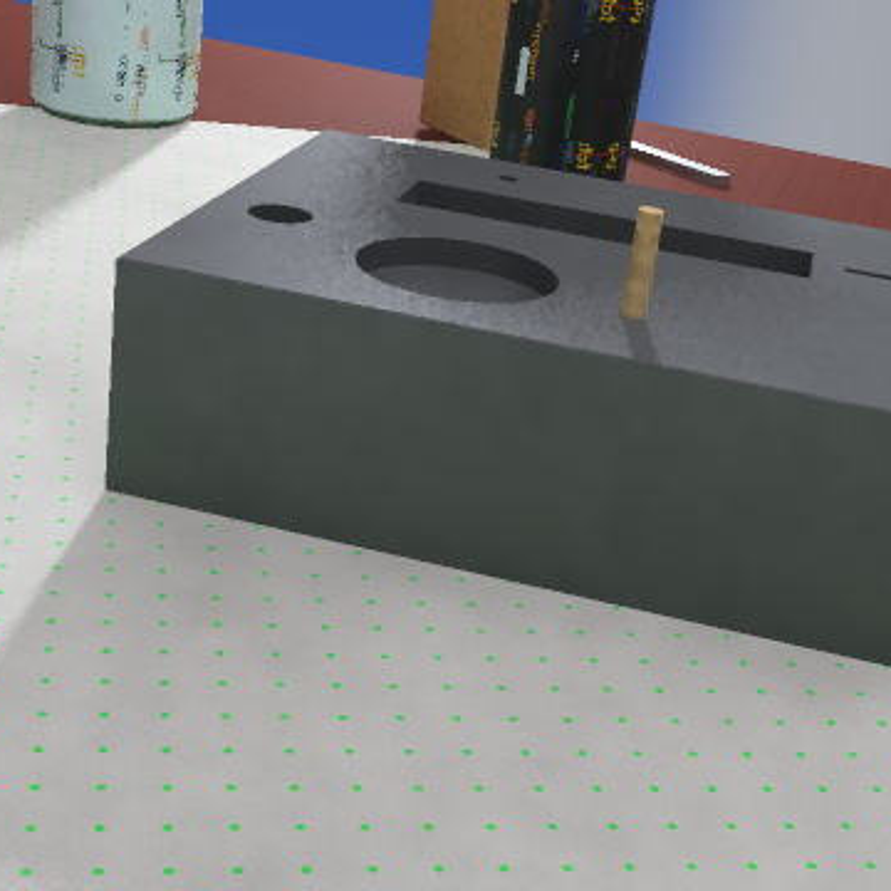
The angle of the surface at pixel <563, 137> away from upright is 0 deg.
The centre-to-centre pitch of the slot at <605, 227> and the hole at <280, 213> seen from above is 89 mm.
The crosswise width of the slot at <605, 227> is 26 mm.
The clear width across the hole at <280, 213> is 17 mm.
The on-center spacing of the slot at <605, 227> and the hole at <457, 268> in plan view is 68 mm.
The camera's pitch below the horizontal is 23 deg.
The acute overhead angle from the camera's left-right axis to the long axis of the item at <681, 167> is 48 deg.
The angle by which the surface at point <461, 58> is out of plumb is 0 deg.
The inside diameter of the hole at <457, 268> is 49 mm.
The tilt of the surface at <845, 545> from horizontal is 90 deg.
